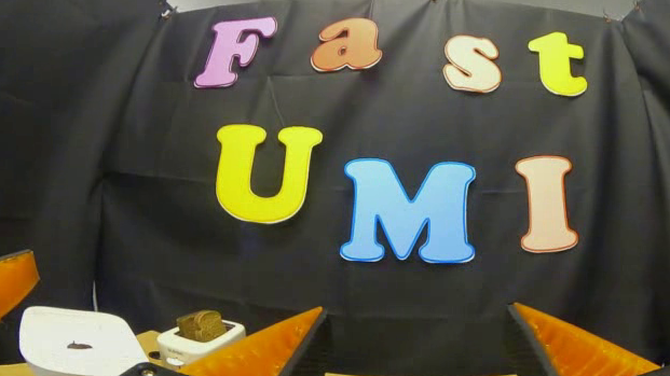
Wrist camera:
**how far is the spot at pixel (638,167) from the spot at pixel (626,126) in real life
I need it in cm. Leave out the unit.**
15.3

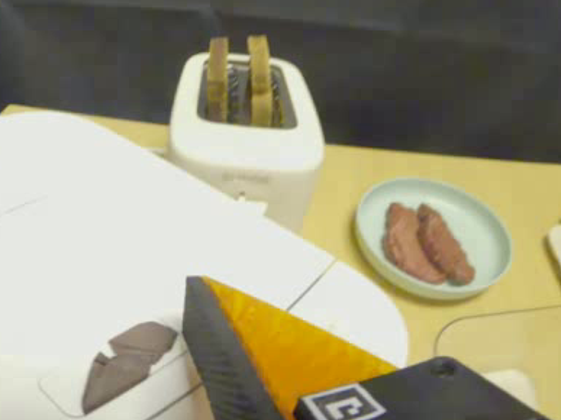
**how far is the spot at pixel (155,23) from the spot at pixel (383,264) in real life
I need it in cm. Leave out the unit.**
50.5

